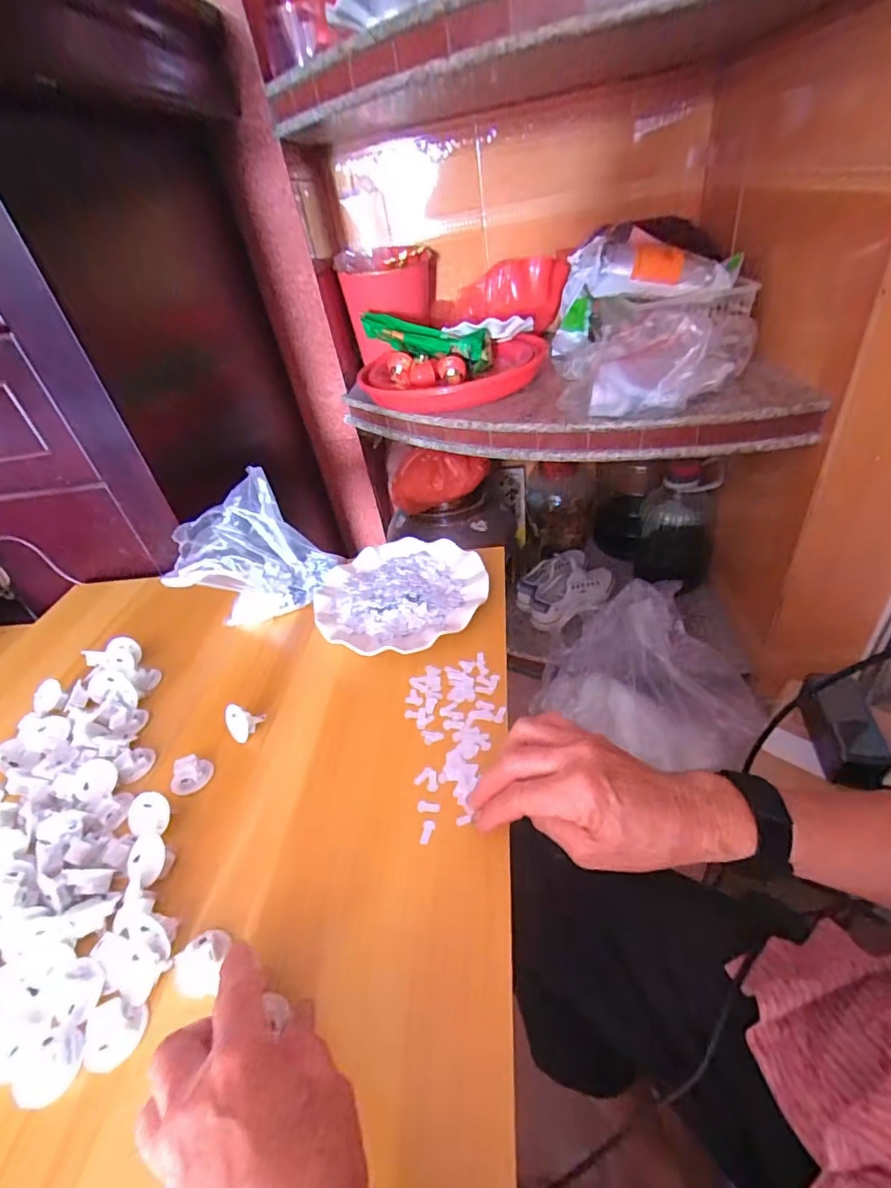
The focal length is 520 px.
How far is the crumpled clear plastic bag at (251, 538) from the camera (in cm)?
58.1
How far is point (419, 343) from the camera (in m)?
0.964
